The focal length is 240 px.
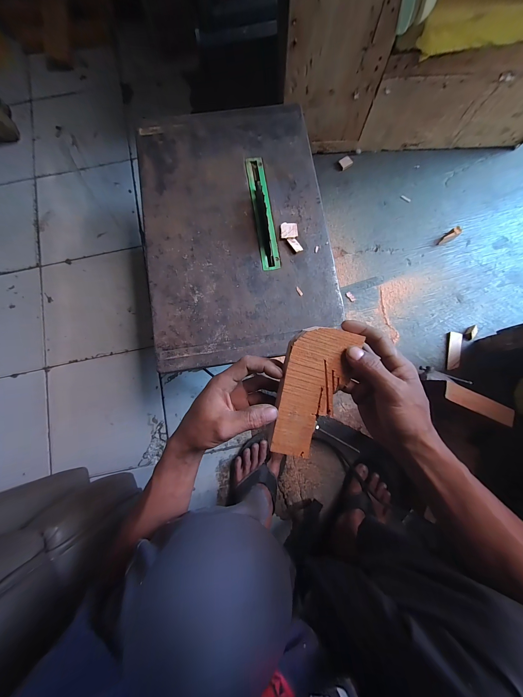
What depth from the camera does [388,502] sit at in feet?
1.820

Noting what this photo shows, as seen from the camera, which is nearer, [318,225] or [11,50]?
[318,225]

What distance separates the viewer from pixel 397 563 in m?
0.325

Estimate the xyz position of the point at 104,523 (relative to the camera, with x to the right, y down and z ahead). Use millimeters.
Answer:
(-241, 268, 375)

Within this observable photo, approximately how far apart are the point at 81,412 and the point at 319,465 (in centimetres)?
60.1

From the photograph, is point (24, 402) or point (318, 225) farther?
point (24, 402)

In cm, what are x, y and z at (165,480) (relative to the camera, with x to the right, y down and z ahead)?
(-11.6, 15.9, 29.4)

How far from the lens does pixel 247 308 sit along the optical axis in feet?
1.390

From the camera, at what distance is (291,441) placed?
29.0cm

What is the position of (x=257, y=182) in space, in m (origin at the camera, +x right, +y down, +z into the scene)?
(-0.008, -0.314, 0.461)

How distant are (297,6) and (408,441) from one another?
0.785 metres

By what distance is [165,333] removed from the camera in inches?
16.23

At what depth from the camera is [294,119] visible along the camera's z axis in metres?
0.486

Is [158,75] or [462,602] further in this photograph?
[158,75]

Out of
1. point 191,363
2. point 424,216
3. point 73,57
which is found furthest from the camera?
point 73,57

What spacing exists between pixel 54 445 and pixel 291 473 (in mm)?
584

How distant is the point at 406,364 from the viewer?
272 millimetres

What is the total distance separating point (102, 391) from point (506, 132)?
50.78 inches

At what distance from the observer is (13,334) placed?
0.666 metres

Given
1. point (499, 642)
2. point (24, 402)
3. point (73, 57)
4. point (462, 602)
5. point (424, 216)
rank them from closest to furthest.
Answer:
point (499, 642) → point (462, 602) → point (24, 402) → point (424, 216) → point (73, 57)

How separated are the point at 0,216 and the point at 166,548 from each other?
1013 millimetres

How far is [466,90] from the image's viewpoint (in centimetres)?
58.5

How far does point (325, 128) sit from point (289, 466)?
900 millimetres
